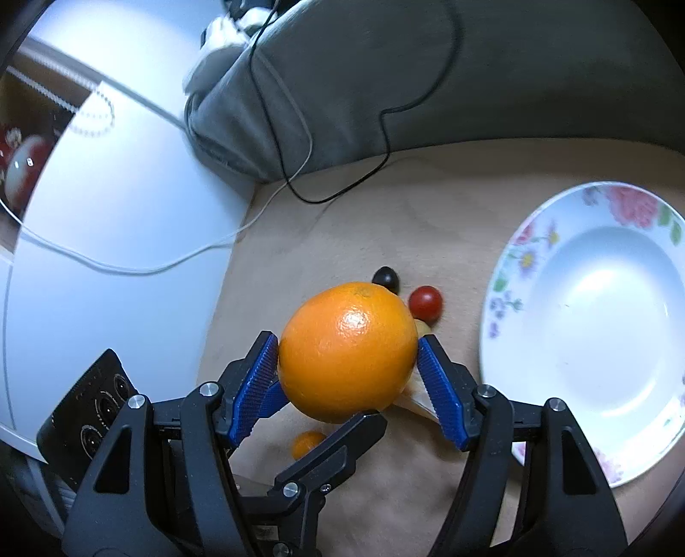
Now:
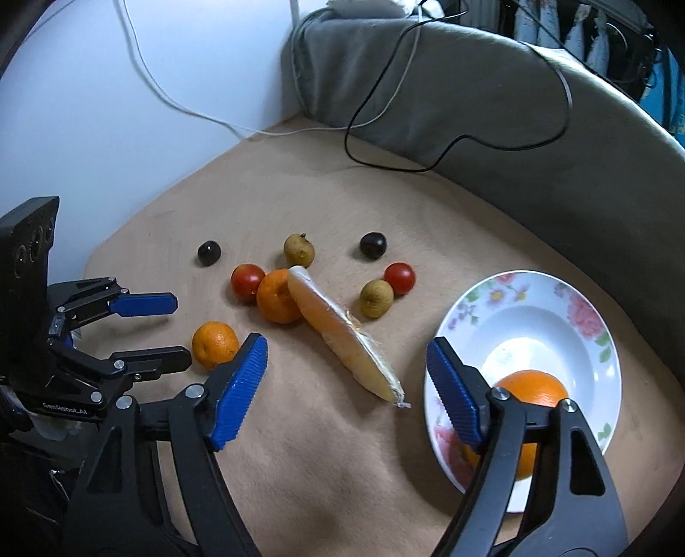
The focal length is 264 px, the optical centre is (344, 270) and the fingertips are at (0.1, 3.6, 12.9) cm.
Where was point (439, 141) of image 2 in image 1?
[374, 124]
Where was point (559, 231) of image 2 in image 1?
[549, 116]
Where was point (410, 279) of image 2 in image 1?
[435, 299]
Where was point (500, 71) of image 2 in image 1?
[353, 19]
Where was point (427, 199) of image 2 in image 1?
[406, 190]
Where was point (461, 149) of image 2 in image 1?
[395, 121]
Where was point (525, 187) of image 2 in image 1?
[483, 101]
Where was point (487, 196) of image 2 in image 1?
[458, 136]
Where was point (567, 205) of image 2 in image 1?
[534, 85]
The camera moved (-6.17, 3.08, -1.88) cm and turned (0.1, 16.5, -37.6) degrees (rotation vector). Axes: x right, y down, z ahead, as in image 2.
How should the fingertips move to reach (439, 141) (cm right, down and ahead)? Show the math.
Match in image 1: (374, 124)
Lens distortion: significant, but it mostly cancels in the depth
Without the rotation = (374, 124) rotated by (-0.1, -16.5, 37.6) degrees = (383, 153)
Disparity in x = 383 - 439 = -56 px
Pixels from centre = 383 - 344 = 39 px
Depth = (focal length · move right - pixels from centre · move ahead) / disparity = (264 · (-6.17) - 39 · (-1.88)) / (-56) = (-1628.88 - (-73.32)) / (-56) = -1555.56 / (-56) = 27.8 cm
Right of the camera ≈ 11.5 cm
Down from the camera ≈ -15.7 cm
Offset = (right, down, depth) - fingertips = (11.5, -15.7, 27.8) - (0.1, 3.6, 12.9) = (11.4, -19.3, 14.9) cm
Between the fingers? no
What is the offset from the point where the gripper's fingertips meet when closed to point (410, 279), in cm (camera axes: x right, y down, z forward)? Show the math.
Match in image 1: (435, 299)
Lens distortion: small
Without the rotation = (435, 299) rotated by (-0.1, -16.5, 37.6) degrees = (326, 322)
Disparity in x = 326 - 410 = -84 px
Pixels from centre = 326 - 344 = -18 px
Depth = (focal length · move right - pixels from centre · move ahead) / disparity = (264 · (-6.17) - (-18) · (-1.88)) / (-84) = (-1628.88 - 33.84) / (-84) = -1662.72 / (-84) = 19.8 cm
Right of the camera = (x - centre x) · depth / focal length = (410 - 344) · 19.8 / 264 = 5.0 cm
Down from the camera = (y - centre y) · depth / focal length = (279 - 270) · 19.8 / 264 = 0.7 cm
Offset = (right, down, depth) - fingertips = (5.0, 0.7, 19.8) - (0.1, 3.6, 12.9) = (4.9, -2.9, 6.9) cm
Between the fingers? no
